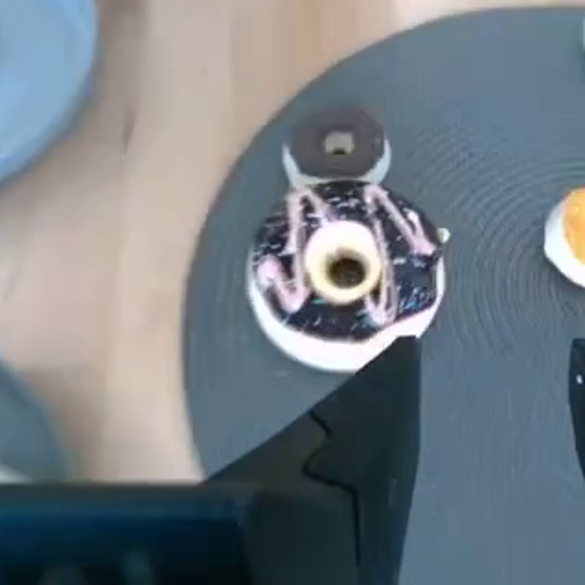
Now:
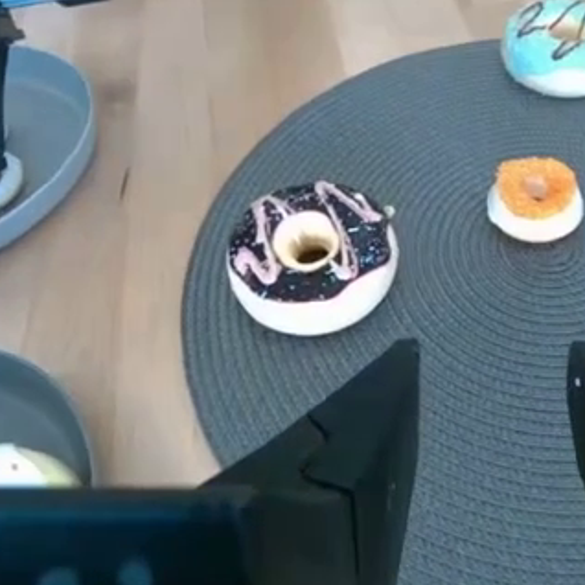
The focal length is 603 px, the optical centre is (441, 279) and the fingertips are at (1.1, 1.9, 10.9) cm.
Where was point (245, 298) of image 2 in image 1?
[262, 317]
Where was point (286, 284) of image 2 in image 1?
[311, 315]
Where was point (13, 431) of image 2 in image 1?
out of view
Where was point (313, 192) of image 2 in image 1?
[361, 198]
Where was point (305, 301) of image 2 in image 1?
[330, 338]
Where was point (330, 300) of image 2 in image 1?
[358, 344]
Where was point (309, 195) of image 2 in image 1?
[356, 202]
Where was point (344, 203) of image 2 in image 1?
[395, 222]
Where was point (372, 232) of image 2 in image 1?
[420, 269]
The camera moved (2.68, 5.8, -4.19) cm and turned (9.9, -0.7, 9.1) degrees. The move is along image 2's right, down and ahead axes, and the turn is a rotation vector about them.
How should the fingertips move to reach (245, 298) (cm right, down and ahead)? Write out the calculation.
Same point in image 1: (262, 317)
Lens distortion: small
Corrected for the turn = (262, 317) rotated by (-9.9, 0.7, -9.1) degrees = (282, 451)
Parallax in y = 451 − 298 = 153 px
Pixels from centre = 451 − 279 = 172 px
Depth = (focal length × move down − pixels from centre × move ahead) ÷ parallax = (603 × 5.8 − 172 × (-4.19)) ÷ 153 = (3497.4 − (-720.68)) ÷ 153 = 4218.08 ÷ 153 = 27.6 cm
Right of the camera = (x − centre x) × depth ÷ focal length = (245 − 441) × 27.6 ÷ 603 = -9.0 cm
Down from the camera = (y − centre y) × depth ÷ focal length = (298 − 279) × 27.6 ÷ 603 = 0.9 cm
Offset = (right, down, depth) − fingertips = (-9.0, 0.9, 27.6) − (1.1, 1.9, 10.9) = (-10.1, -1.0, 16.7) cm
Between the fingers? no
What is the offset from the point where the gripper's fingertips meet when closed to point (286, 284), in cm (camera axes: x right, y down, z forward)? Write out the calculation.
Same point in image 1: (311, 315)
Lens distortion: small
Corrected for the turn = (311, 315) rotated by (-9.9, 0.7, -9.1) degrees = (331, 441)
Parallax in y = 441 − 284 = 157 px
Pixels from centre = 441 − 279 = 162 px
Depth = (focal length × move down − pixels from centre × move ahead) ÷ parallax = (603 × 5.8 − 162 × (-4.19)) ÷ 157 = (3497.4 − (-678.78)) ÷ 157 = 4176.18 ÷ 157 = 26.6 cm
Right of the camera = (x − centre x) × depth ÷ focal length = (286 − 441) × 26.6 ÷ 603 = -6.8 cm
Down from the camera = (y − centre y) × depth ÷ focal length = (284 − 279) × 26.6 ÷ 603 = 0.2 cm
Offset = (right, down, depth) − fingertips = (-6.8, 0.2, 26.6) − (1.1, 1.9, 10.9) = (-7.9, -1.7, 15.7) cm
Between the fingers? no
